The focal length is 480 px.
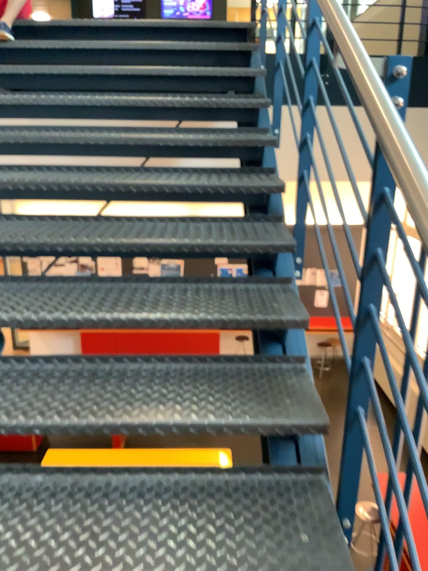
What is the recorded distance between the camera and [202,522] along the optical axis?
1124 millimetres

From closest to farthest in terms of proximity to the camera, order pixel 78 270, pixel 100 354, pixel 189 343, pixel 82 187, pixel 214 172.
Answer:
pixel 100 354 < pixel 189 343 < pixel 78 270 < pixel 82 187 < pixel 214 172

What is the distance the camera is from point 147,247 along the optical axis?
1.74 meters

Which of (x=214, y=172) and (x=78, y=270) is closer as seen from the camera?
(x=78, y=270)

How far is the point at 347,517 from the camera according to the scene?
4.03ft

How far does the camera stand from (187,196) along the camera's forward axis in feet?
6.78

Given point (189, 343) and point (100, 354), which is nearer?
point (100, 354)

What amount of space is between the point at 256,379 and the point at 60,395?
56 centimetres

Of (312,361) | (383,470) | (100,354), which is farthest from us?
(100,354)

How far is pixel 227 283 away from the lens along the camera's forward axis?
1.70m

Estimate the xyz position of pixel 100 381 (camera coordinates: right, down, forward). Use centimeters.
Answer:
(-33, 30, 140)

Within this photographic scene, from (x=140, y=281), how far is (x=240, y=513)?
0.84 m

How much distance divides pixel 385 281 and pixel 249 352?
0.75 m

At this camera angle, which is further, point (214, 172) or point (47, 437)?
point (214, 172)

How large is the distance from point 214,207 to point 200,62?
1.42 meters

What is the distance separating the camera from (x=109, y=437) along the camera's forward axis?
122 centimetres

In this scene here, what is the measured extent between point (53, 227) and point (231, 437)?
1031 millimetres

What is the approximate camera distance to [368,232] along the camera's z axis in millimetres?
1117

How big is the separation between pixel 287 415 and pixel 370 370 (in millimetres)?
277

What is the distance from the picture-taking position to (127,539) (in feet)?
3.53

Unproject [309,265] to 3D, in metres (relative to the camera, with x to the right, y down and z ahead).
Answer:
(0.34, -0.05, 1.69)

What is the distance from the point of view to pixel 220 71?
2.91 meters

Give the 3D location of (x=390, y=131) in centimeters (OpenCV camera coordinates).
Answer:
(25, -21, 68)
